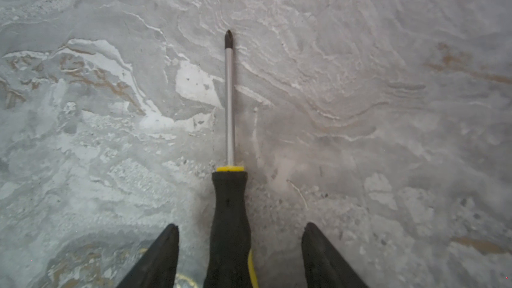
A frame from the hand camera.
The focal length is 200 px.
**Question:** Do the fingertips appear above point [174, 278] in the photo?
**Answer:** Yes.

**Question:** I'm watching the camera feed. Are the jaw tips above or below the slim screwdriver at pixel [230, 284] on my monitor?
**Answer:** The jaw tips appear above the slim screwdriver at pixel [230, 284] in the camera image.

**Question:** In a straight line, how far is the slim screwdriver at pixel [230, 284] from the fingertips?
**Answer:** Looks like 1.8 cm.

